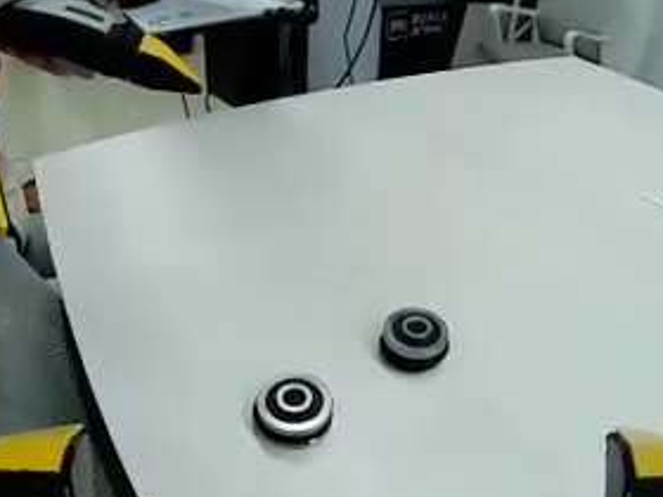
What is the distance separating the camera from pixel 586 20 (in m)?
2.003

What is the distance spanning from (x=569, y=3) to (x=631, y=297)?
7.394 ft

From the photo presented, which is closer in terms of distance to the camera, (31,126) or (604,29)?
(604,29)

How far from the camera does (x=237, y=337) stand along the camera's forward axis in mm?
324

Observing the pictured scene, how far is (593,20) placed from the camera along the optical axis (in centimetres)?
197.6

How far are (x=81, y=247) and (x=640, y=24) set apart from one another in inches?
97.13

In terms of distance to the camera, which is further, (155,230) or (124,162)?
(124,162)

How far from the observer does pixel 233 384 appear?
0.292 metres

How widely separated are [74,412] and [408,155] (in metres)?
0.431

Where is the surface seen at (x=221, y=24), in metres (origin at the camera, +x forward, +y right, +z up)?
(0.683, -0.166, 0.331)

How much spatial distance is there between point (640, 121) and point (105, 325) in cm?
83.5

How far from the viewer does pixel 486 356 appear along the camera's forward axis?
31.7 centimetres

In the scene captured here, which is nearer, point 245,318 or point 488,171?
point 245,318

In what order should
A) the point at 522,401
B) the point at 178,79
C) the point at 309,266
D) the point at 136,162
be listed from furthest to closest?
the point at 136,162 → the point at 309,266 → the point at 522,401 → the point at 178,79

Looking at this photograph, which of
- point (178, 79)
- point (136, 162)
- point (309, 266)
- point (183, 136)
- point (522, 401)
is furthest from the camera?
point (183, 136)

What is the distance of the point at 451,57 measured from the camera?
234.2 cm

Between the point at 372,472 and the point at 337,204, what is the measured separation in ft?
0.878

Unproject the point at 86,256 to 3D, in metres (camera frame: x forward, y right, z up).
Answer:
(0.383, -0.203, -0.010)

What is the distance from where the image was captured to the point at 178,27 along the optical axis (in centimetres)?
65.1

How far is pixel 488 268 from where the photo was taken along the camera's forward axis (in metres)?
0.392

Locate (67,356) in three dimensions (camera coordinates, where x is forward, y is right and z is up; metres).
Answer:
(0.311, -0.183, -0.079)

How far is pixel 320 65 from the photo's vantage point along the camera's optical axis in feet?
7.472

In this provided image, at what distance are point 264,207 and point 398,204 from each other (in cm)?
12.5
